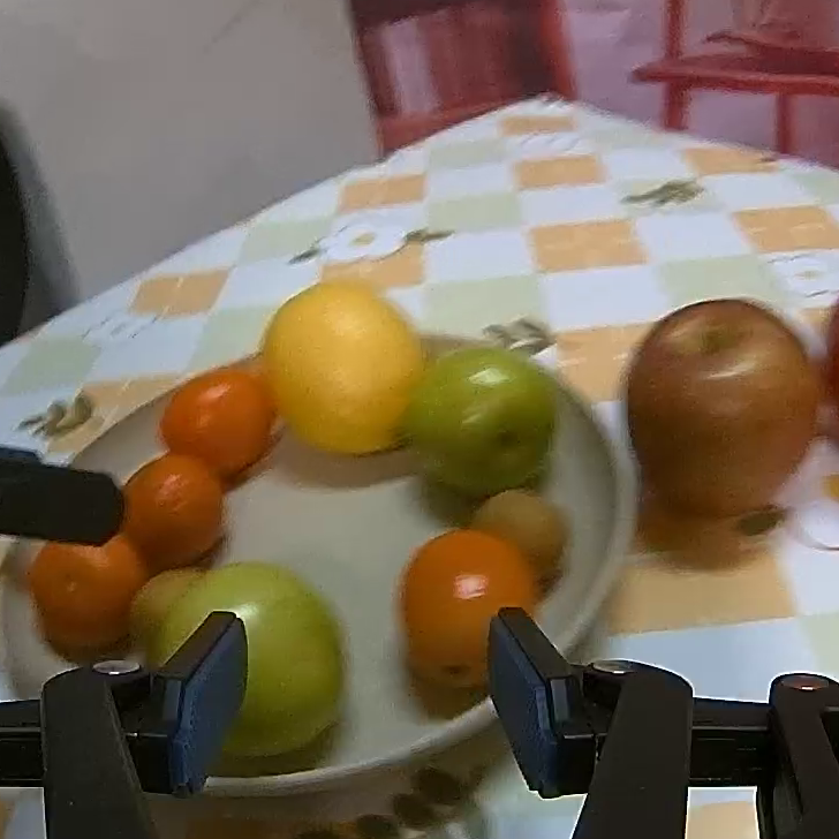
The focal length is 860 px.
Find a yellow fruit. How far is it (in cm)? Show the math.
Location: (339, 356)
Opposite edges: (309, 443), (368, 288)
Span in pixels = √((368 − 309)² + (443 − 288)²) = 166 px
True span ≈ 5.7 cm
Depth = focal length × true span / span in pixels = 860 × 5.7 / 166 = 29.5 cm
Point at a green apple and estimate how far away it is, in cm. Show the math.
Location: (480, 414)
Opposite edges: (457, 492), (507, 350)
Span in pixels = √((507 − 457)² + (492 − 350)²) = 151 px
True span ≈ 4.6 cm
Depth = focal length × true span / span in pixels = 860 × 4.6 / 151 = 26.2 cm
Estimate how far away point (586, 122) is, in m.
0.59
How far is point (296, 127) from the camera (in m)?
1.18
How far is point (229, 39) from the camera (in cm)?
111.3
